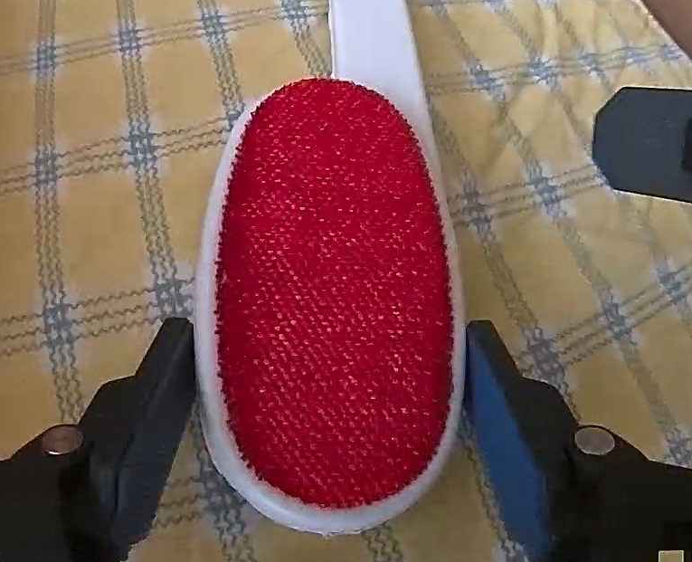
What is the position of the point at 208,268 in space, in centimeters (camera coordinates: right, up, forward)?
(-2.8, 0.2, 11.2)

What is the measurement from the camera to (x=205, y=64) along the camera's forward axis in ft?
0.533

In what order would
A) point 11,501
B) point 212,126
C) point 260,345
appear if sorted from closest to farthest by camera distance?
point 11,501 → point 260,345 → point 212,126

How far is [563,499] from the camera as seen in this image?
72 millimetres

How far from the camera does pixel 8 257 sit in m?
0.126

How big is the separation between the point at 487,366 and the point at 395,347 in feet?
0.060

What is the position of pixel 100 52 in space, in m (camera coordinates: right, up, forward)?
(-0.080, 0.072, 0.158)

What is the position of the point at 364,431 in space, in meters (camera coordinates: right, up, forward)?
(0.004, -0.029, 0.103)

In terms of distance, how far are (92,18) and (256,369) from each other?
140 mm

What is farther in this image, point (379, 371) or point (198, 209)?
point (198, 209)

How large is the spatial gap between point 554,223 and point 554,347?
0.130 ft

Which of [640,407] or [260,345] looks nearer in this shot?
[260,345]

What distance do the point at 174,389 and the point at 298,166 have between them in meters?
0.056

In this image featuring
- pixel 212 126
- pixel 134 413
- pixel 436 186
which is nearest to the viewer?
pixel 134 413

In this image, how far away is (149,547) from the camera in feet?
0.351

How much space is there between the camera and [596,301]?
0.498 feet

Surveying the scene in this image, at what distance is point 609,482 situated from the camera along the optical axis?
0.072 meters

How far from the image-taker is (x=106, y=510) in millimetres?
70

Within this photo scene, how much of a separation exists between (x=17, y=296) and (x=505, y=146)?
149 mm

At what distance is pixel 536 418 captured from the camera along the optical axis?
8.7cm

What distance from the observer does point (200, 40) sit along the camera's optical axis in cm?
16.6

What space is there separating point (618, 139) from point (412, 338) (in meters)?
0.055
